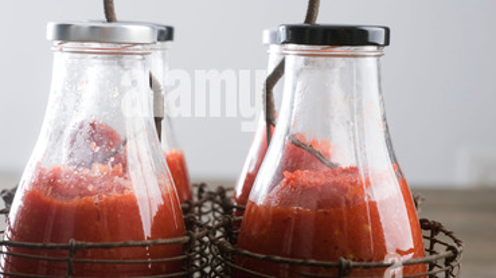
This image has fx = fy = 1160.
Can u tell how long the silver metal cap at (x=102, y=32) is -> 0.049 metres.
